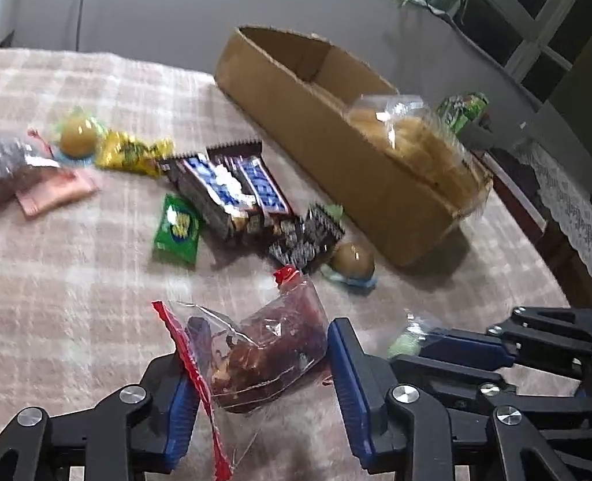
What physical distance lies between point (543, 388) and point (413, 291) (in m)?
0.17

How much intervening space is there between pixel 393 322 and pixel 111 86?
0.27 meters

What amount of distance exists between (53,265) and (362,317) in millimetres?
167

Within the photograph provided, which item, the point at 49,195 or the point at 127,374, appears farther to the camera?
the point at 49,195

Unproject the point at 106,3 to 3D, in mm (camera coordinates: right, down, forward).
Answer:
(-346, -447, 486)

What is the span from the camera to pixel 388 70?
31.18 inches

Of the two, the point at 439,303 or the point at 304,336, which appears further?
the point at 439,303

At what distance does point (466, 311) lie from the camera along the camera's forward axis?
0.26 meters

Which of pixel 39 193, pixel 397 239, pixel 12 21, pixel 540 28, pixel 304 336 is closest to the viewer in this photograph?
pixel 304 336

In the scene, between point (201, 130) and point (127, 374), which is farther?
point (201, 130)

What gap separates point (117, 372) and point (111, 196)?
0.10m

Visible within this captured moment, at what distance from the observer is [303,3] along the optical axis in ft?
2.00

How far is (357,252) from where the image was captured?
0.709ft

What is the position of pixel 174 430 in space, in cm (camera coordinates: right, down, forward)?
(-2.7, 4.4, 7.0)

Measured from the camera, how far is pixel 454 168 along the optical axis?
22.0 cm

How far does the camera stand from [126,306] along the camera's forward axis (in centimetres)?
14.1

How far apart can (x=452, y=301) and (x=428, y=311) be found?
3.6 centimetres

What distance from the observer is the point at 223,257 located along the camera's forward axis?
186mm

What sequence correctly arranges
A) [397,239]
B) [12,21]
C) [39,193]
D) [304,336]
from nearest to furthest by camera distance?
[304,336]
[39,193]
[397,239]
[12,21]

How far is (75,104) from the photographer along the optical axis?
206mm

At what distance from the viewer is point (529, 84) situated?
1725 millimetres

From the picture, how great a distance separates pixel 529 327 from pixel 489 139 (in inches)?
38.69

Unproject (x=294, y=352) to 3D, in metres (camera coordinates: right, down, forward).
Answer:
(0.000, 0.036, 0.109)
